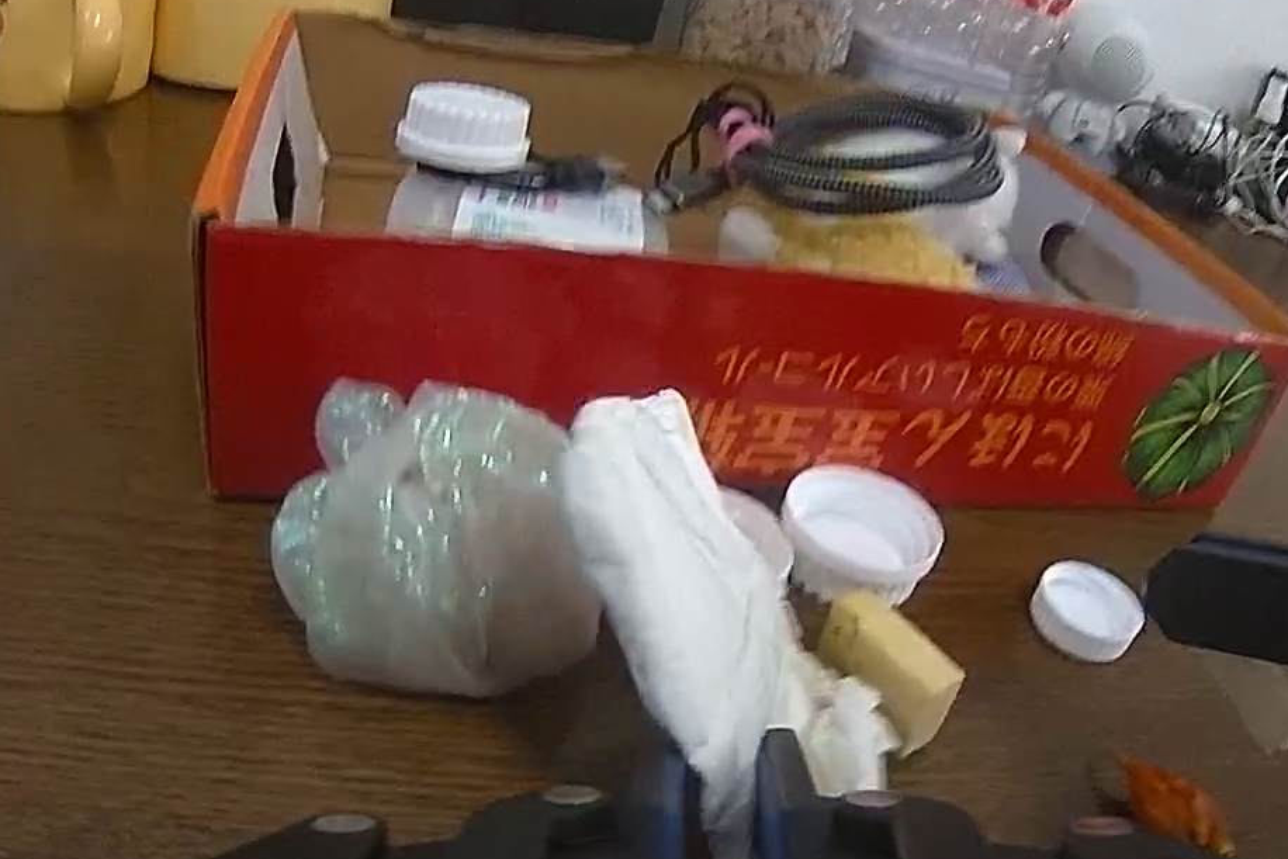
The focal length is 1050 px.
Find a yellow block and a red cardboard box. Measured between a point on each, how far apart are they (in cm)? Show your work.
Yellow block: pixel (896, 660), depth: about 21.2 cm
Red cardboard box: pixel (734, 371), depth: about 24.7 cm
Difference in the image plane: about 7.1 cm
Depth difference = 24.7 - 21.2 = 3.5 cm
Straight-line distance = sqrt(difference in the image plane^2 + depth difference^2) = sqrt(7.1^2 + 3.5^2) = 7.9 cm
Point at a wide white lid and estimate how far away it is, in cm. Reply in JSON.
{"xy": [861, 533], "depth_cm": 26.2}
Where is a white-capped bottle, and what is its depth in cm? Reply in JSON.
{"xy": [467, 132], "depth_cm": 28.7}
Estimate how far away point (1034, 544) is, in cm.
29.9
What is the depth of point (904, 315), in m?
0.25
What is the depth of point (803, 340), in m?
0.25
